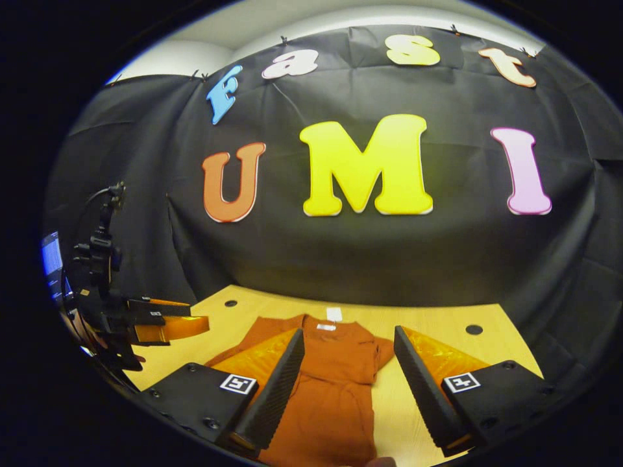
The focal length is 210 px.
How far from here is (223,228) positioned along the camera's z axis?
0.74 m

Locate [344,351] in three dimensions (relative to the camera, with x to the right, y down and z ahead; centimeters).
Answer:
(6.5, 31.8, 41.7)

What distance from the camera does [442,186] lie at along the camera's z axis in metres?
0.42

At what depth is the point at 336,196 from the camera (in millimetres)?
545

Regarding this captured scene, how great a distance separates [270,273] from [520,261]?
828mm

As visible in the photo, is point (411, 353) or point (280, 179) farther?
point (280, 179)

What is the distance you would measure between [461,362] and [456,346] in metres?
0.44

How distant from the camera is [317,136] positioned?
535mm

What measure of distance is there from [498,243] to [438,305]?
28.7cm

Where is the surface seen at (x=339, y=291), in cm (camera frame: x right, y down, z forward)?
(8.6, 21.0, 63.5)

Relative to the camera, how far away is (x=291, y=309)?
2.094ft

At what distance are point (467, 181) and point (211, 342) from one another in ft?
2.77

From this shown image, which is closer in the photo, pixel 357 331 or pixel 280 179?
pixel 357 331

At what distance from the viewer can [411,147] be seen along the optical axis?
43.7 centimetres

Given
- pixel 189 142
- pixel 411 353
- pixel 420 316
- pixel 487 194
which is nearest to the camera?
pixel 411 353

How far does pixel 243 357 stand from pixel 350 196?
1.616 ft

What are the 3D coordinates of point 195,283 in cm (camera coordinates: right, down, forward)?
(-58.1, 26.6, 88.0)

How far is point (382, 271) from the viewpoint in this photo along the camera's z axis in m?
0.55

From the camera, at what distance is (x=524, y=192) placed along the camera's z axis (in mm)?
324

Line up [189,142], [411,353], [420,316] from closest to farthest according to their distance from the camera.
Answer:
[411,353], [420,316], [189,142]

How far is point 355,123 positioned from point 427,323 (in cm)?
66.6

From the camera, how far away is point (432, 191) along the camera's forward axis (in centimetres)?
43.8

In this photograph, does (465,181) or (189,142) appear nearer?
(465,181)
